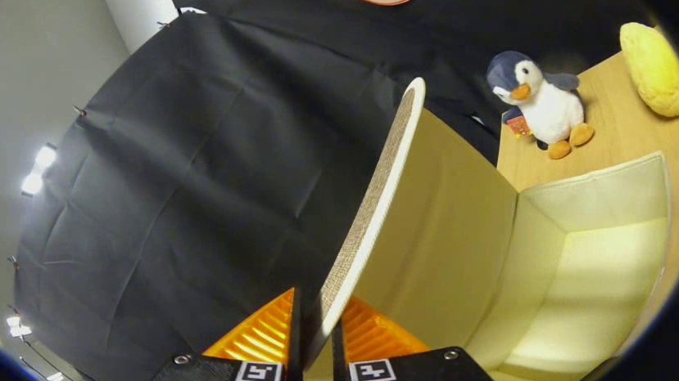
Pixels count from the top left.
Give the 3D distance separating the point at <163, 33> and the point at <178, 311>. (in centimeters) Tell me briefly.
Straight-line distance, the point at <163, 33> to the point at <178, 311>: 132.4 cm.
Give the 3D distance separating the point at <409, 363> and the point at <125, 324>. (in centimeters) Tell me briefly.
Straight-line distance, the point at <409, 363> to the point at <125, 324>: 96.5 cm.
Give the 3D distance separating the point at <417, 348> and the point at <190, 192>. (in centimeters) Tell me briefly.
Straight-line distance, the point at <417, 348> to the point at <190, 192>: 79.6 cm.
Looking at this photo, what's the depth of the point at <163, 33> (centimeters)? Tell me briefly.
From where the picture was taken, the point at <163, 33> is about 83.3 cm away.
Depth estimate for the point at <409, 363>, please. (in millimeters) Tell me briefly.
In this image, the depth of the point at <409, 363> is roughly 69 mm.
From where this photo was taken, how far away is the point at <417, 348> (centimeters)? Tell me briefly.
The point at <417, 348> has a depth from the camera of 8.4 cm.
